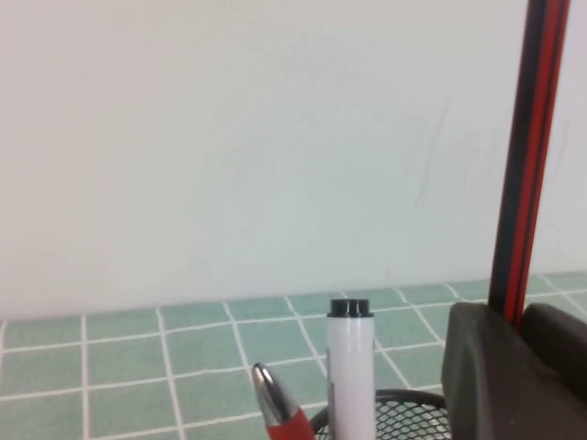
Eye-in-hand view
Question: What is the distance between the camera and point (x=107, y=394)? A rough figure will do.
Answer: Around 314 mm

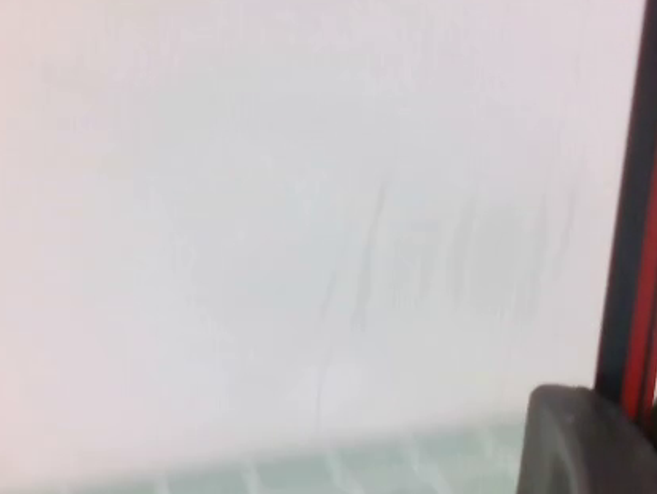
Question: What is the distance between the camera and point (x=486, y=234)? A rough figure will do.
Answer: Around 528 mm

